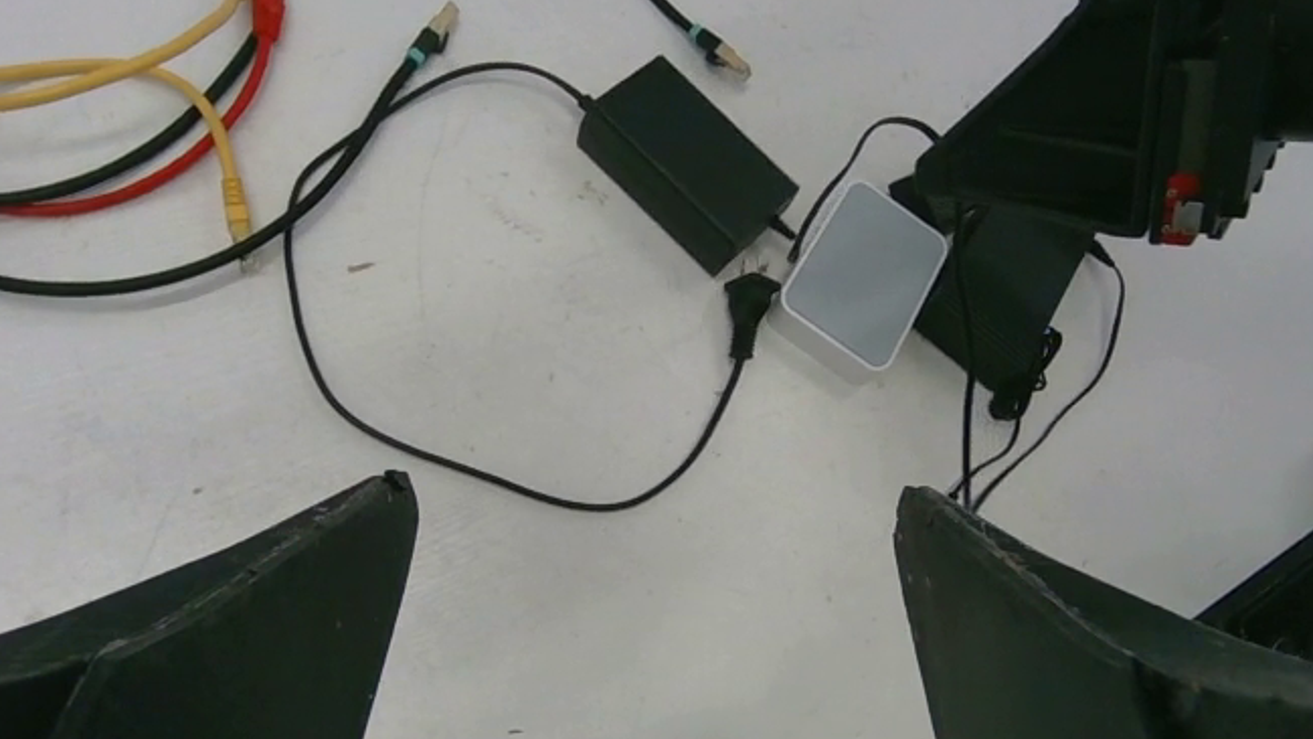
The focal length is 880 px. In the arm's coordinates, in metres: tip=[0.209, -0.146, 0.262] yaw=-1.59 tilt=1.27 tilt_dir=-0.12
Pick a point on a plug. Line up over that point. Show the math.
Plug: at (753, 288)
Spot straight below the gripper: (489, 641)
Offset right in the picture ~ 0.117 m
Offset up in the picture ~ 0.179 m
Picture right, in the arm's axes = (cos(yaw), sin(yaw)) = (cos(-1.59), sin(-1.59)) = (-0.019, -1.000)
Picture up, in the arm's axes = (-sin(yaw), cos(yaw)) = (1.000, -0.019)
Move = offset right * picture right + offset up * picture up = 0.117 * (-0.019, -1.000) + 0.179 * (1.000, -0.019) = (0.177, -0.120) m
Target = tip + move = (0.209, -0.146) + (0.177, -0.120) = (0.386, -0.266) m
Distance to move = sqrt(0.177**2 + (-0.120)**2) = 0.214 m
Lined up to begin with (within 0.02 m)? 0.214 >= 0.02, so no
